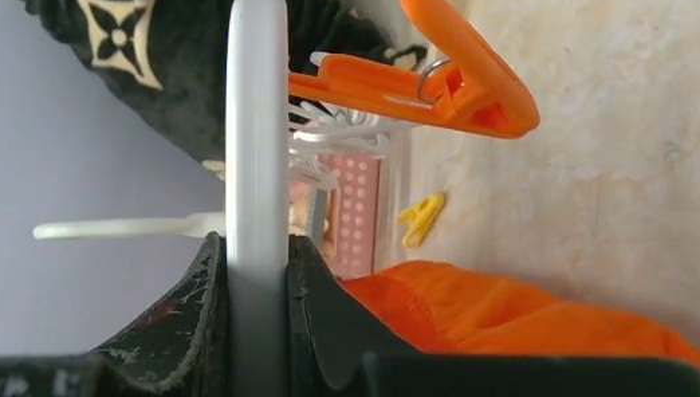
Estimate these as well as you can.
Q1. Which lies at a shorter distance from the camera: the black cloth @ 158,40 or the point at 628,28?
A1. the point at 628,28

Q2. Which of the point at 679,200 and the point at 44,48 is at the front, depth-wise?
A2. the point at 679,200

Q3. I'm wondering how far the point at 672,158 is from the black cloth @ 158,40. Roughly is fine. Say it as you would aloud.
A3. fifty-one centimetres

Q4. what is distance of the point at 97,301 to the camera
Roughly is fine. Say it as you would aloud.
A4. eighty centimetres

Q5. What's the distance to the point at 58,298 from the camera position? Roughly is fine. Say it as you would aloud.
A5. seventy-eight centimetres

